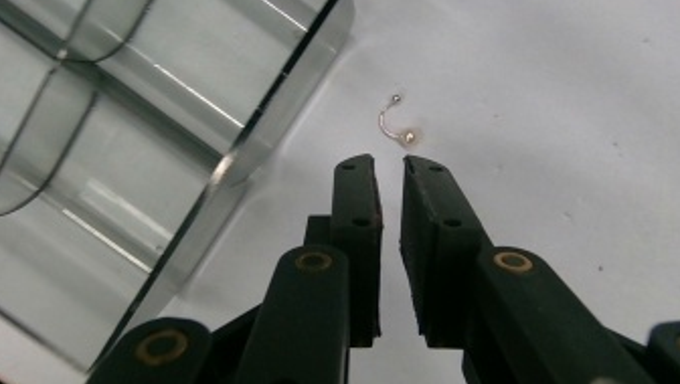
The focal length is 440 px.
<question>So which is further, the point at x=432, y=209 or the point at x=678, y=267?</question>
<answer>the point at x=678, y=267</answer>
<question>So which is further, the point at x=63, y=308 or the point at x=253, y=108?</question>
<answer>the point at x=63, y=308</answer>
<question>How much distance lies between the point at x=678, y=267 and the point at x=636, y=209, point to point, in cm?</question>
<answer>2.5 cm</answer>
<question>Estimate the distance between the camera and the point at x=268, y=5. Answer in cm.</question>
<answer>13.9 cm</answer>
<question>Is the point at x=391, y=150 in excess of 34 cm from the lens? Write 1 for yes and 0 for no.</question>
<answer>0</answer>
<question>Please report the distance between the lens and the point at x=636, y=209. Answer in cm.</question>
<answer>14.0 cm</answer>
